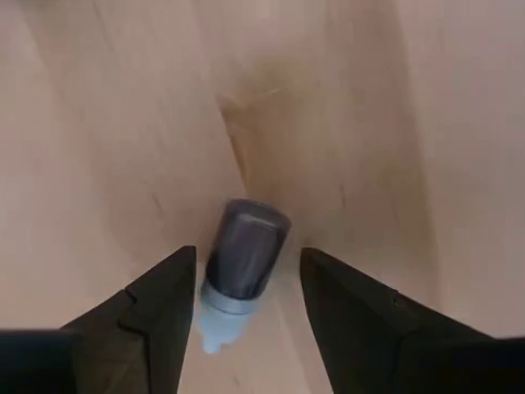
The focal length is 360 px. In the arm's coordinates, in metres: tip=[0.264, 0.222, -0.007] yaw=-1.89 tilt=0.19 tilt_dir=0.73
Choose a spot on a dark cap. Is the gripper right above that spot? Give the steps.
Dark cap: at (245, 261)
Where the gripper would land: (256, 259)
Error right in the picture: about -0.003 m
Error up in the picture: about 0.004 m
Picture right, in the arm's axes = (cos(yaw), sin(yaw)) = (cos(-1.89), sin(-1.89)) = (-0.314, -0.949)
Picture up, in the arm's axes = (-sin(yaw), cos(yaw)) = (0.949, -0.314)
Move = error right * picture right + error up * picture up = -0.003 * (-0.314, -0.949) + 0.004 * (0.949, -0.314) = (0.005, 0.002) m
Goal = tip + move = (0.264, 0.222) + (0.005, 0.002) = (0.269, 0.224) m
Length of the move = sqrt(0.005^2 + 0.002^2) = 0.005 m
Lined up (within 0.02 m)? 0.005 < 0.02, so yes
